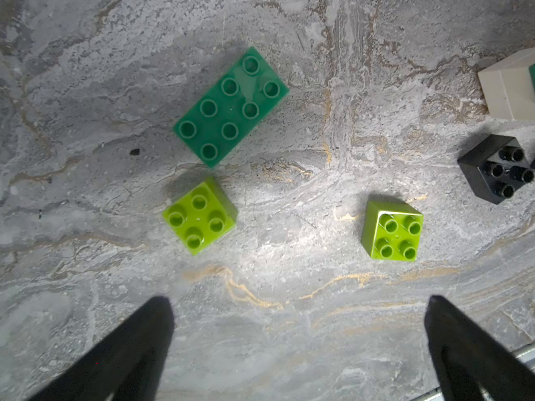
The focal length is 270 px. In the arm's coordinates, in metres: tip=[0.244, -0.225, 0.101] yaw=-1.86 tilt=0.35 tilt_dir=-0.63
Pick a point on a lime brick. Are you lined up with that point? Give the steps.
Lime brick: pixel (201, 217)
Going straight down, the gripper lands at: (283, 219)
Gap right in the image ≈ -0.050 m
Gap up in the image ≈ 0.010 m
Image right, in the arm's axes = (cos(yaw), sin(yaw)) = (cos(-1.86), sin(-1.86)) = (-0.285, -0.958)
Image up, in the arm's axes = (-sin(yaw), cos(yaw)) = (0.958, -0.285)
Move = gap right · image right + gap up · image up = -0.050 · (-0.285, -0.958) + 0.010 · (0.958, -0.285) = (0.024, 0.045) m
Target = tip + move = (0.244, -0.225) + (0.024, 0.045) = (0.268, -0.180) m
Length of the move = √(0.024² + 0.045²) = 0.051 m
Lined up (within 0.02 m)? 0.051 ≥ 0.02, so no
